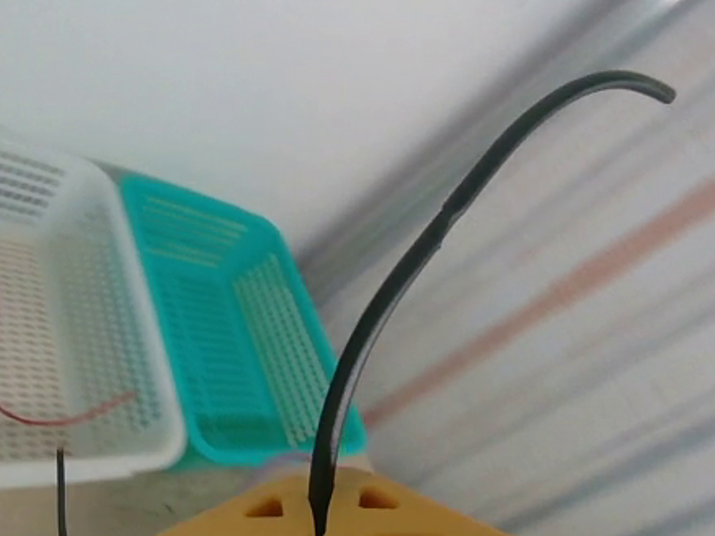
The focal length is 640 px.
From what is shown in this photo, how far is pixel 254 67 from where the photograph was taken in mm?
746

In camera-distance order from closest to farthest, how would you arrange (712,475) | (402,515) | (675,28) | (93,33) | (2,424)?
(402,515), (2,424), (93,33), (712,475), (675,28)

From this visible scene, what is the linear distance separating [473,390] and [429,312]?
136 mm

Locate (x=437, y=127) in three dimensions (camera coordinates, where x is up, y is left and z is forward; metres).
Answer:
(0.219, -0.124, 1.000)

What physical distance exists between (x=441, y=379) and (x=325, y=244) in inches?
12.39

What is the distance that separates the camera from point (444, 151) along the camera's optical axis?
3.286 ft

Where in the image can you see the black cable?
(447, 210)

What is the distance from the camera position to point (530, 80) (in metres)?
0.939

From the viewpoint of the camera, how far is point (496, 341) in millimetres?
910

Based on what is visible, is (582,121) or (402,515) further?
(582,121)

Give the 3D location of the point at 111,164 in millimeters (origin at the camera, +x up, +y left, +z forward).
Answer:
(130, 309, 774)

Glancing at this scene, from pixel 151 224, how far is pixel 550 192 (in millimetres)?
541

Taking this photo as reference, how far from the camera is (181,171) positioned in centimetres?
83.4

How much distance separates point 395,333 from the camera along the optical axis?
3.301 feet

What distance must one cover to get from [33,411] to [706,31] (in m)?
0.885

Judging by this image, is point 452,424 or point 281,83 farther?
point 452,424

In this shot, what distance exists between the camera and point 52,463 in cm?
42.9

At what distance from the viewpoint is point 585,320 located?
0.847m
